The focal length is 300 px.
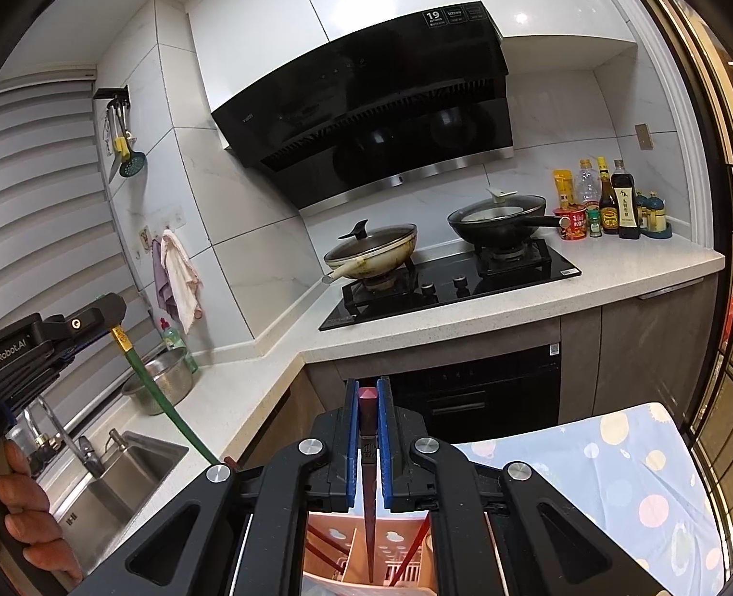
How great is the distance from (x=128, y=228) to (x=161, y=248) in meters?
0.291

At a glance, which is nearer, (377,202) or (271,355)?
(271,355)

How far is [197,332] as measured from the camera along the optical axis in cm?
88.4

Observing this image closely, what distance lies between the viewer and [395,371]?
29.43 inches

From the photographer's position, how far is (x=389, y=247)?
0.855m

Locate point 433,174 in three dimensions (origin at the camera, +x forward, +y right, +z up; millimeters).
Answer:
(1026, 247, 463)

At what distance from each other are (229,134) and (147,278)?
0.579 metres

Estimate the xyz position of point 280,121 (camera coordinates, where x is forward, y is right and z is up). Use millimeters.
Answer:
(779, -265, 547)

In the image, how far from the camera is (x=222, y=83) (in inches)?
28.04

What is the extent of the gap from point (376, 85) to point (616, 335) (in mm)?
926

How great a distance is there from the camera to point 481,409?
73.9 cm

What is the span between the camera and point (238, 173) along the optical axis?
897mm

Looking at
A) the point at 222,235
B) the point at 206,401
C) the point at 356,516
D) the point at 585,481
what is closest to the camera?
the point at 356,516

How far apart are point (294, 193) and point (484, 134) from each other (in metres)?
0.745

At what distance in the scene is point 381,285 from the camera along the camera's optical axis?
965 mm

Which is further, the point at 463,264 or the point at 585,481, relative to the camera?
the point at 463,264

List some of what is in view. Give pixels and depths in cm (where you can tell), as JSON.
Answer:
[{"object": "dark red chopstick", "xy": [368, 492]}, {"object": "blue dotted cloth", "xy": [632, 492]}, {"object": "pink holder", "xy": [334, 550], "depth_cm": 22.1}, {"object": "green chopstick", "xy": [160, 395]}]

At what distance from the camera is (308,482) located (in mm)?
65
